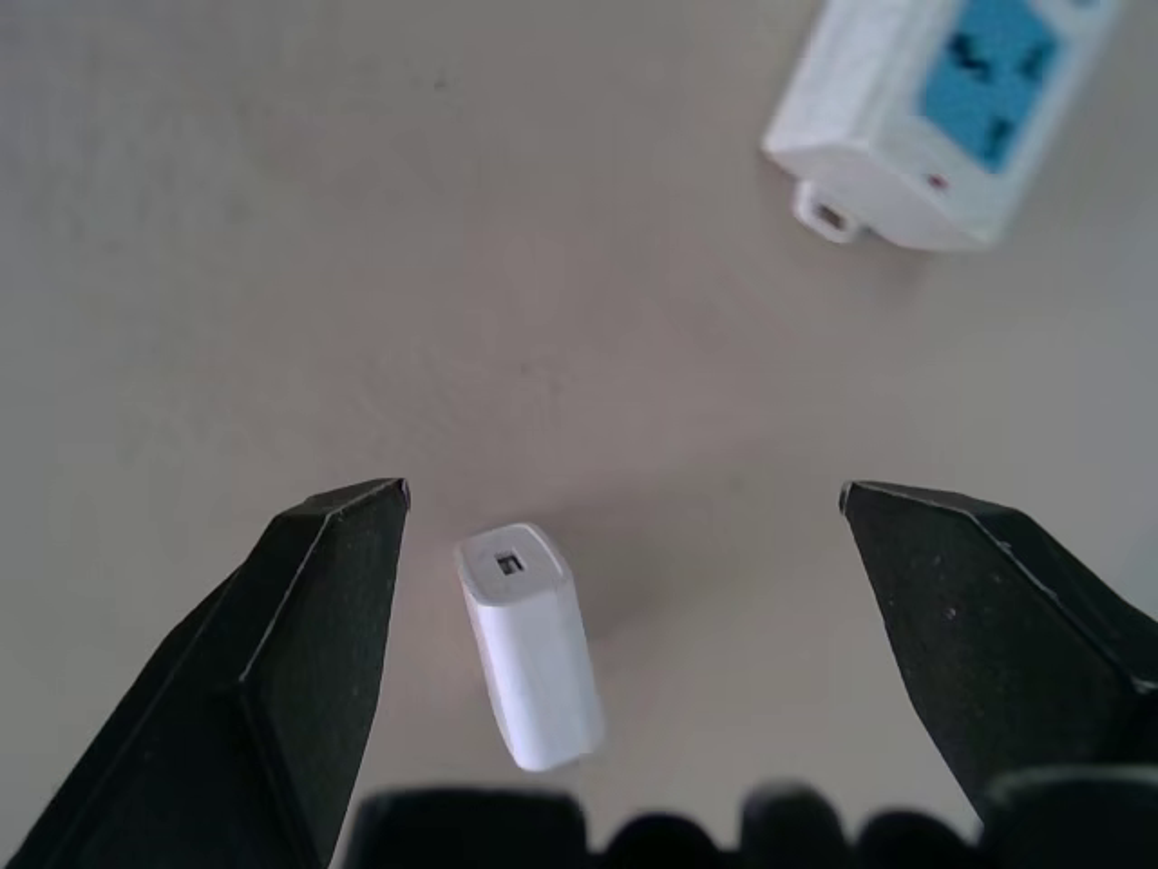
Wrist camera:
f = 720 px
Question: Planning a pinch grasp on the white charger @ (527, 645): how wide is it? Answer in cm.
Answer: About 2.5 cm

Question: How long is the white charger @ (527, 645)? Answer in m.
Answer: About 0.061 m

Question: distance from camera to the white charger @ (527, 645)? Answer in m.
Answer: About 0.165 m

